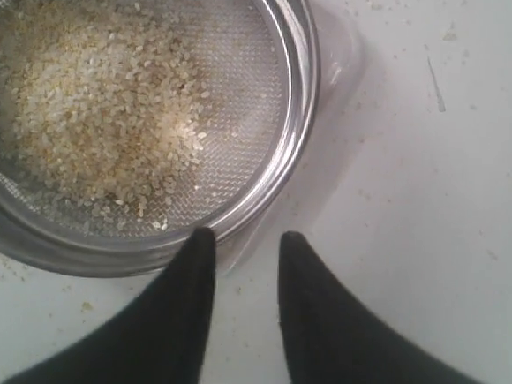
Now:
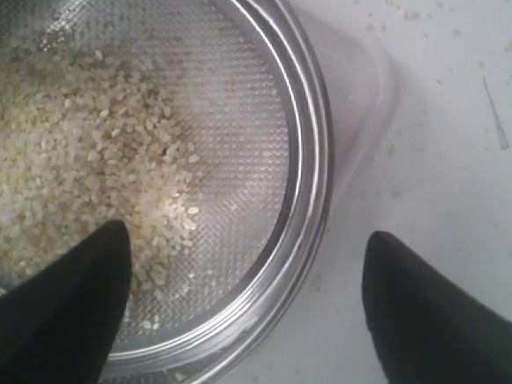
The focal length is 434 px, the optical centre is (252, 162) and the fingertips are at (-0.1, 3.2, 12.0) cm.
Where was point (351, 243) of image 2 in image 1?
[323, 179]
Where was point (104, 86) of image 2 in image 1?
[140, 30]
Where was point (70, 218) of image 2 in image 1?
[107, 122]
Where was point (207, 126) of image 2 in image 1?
[218, 71]
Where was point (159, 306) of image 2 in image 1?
[168, 210]
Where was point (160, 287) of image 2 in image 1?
[170, 195]
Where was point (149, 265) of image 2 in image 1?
[162, 176]
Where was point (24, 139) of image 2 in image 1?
[75, 56]
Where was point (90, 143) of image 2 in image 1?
[128, 67]
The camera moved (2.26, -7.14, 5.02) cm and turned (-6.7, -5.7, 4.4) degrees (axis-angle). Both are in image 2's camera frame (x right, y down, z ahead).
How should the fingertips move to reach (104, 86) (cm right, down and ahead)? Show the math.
Same point in image 1: (140, 30)
Lens distortion: small
Corrected for the turn = (140, 30) rotated by (6.7, 5.7, -4.4) degrees = (169, -16)
Disparity in y = -16 - 86 = -102 px
Pixels from centre = -16 - 162 = -178 px
Depth = (focal length * move down - pixels from centre * move ahead) / disparity = (434 * (-7.14) - (-178) * 5.02) / (-102) = (-3098.76 - (-893.56)) / (-102) = -2205.2 / (-102) = 21.6 cm
Right of the camera = (x - centre x) * depth / focal length = (104 - 252) * 21.6 / 434 = -7.4 cm
Down from the camera = (y - centre y) * depth / focal length = (86 - 162) * 21.6 / 434 = -3.8 cm
Offset = (right, down, depth) - fingertips = (-7.4, -3.8, 21.6) - (-0.1, 3.2, 12.0) = (-7.3, -7.0, 9.6) cm
Between the fingers? no
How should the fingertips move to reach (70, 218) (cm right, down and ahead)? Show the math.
Same point in image 1: (107, 122)
Lens distortion: small
Corrected for the turn = (107, 122) rotated by (6.7, 5.7, -4.4) degrees = (147, 81)
Disparity in y = 81 - 218 = -137 px
Pixels from centre = 81 - 162 = -81 px
Depth = (focal length * move down - pixels from centre * move ahead) / disparity = (434 * (-7.14) - (-81) * 5.02) / (-137) = (-3098.76 - (-406.62)) / (-137) = -2692.14 / (-137) = 19.7 cm
Right of the camera = (x - centre x) * depth / focal length = (70 - 252) * 19.7 / 434 = -8.3 cm
Down from the camera = (y - centre y) * depth / focal length = (218 - 162) * 19.7 / 434 = 2.5 cm
Offset = (right, down, depth) - fingertips = (-8.3, 2.5, 19.7) - (-0.1, 3.2, 12.0) = (-8.2, -0.7, 7.7) cm
Between the fingers? no
